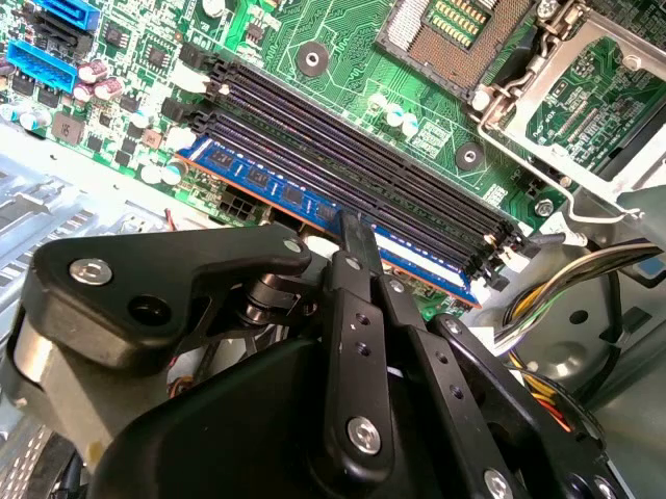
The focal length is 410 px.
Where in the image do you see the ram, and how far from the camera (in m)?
[259, 177], 0.165 m

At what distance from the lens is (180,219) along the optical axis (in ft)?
0.651

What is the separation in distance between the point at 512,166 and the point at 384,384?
13.3 centimetres

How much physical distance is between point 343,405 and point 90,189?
0.578ft

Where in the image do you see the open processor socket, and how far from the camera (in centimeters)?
[458,31], 14.9 centimeters

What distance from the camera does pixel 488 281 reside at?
0.184 meters

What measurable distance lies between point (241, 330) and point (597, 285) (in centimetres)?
19.9

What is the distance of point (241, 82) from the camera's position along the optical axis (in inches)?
6.00

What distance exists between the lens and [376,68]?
155mm

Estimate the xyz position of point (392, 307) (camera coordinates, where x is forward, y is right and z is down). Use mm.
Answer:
(114, 17, 16)

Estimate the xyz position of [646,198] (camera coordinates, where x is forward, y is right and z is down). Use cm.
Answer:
(15.3, 11.8, -1.9)

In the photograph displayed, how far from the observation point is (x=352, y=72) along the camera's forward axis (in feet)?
0.512

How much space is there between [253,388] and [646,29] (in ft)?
0.597

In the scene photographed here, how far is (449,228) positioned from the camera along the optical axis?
7.39 inches

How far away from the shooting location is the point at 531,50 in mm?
151

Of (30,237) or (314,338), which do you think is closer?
(314,338)

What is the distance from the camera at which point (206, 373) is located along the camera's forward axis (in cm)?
24.6

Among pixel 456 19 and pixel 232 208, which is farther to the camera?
pixel 232 208

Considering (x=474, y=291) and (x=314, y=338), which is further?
(x=474, y=291)
